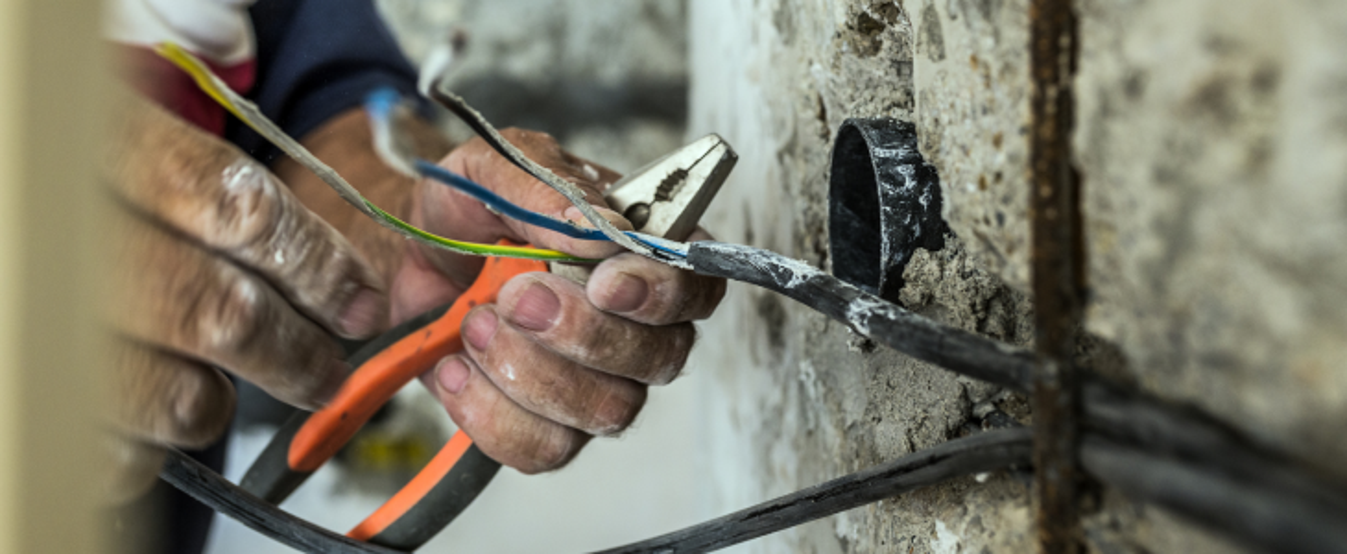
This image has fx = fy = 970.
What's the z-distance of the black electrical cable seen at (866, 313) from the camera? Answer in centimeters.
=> 28.9 cm
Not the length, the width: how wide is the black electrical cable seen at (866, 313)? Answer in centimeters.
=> 1.1 cm
